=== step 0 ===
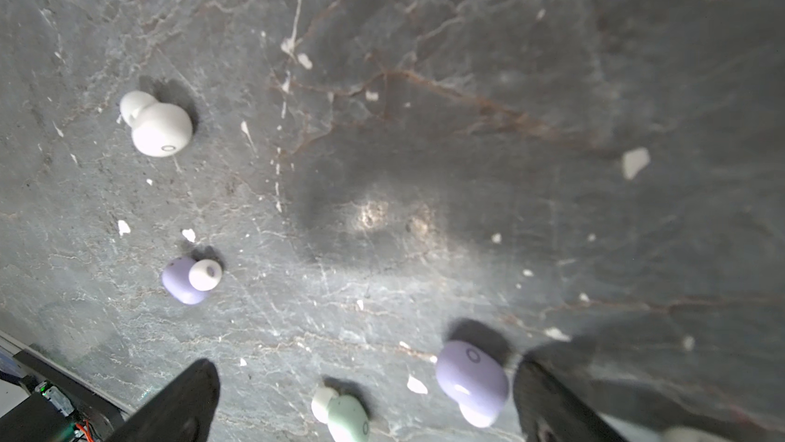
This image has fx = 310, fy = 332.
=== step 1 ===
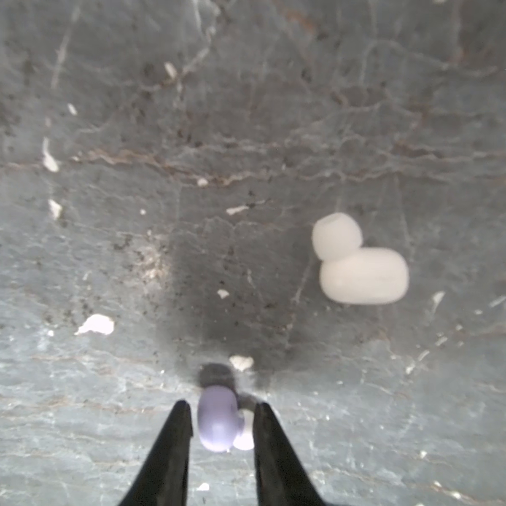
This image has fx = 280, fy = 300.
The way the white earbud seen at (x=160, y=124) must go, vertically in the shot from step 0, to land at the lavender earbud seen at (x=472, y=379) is down.
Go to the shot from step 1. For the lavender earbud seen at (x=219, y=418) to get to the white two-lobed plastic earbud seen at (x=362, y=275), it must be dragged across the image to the right.
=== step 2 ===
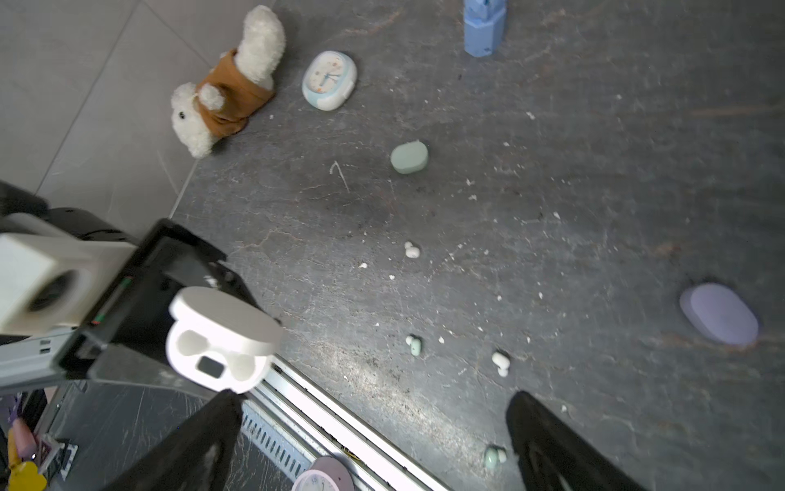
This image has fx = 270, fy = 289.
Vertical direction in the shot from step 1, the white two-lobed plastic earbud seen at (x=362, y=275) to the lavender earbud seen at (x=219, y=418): down.
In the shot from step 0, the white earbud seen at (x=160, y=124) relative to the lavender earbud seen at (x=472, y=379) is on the left.
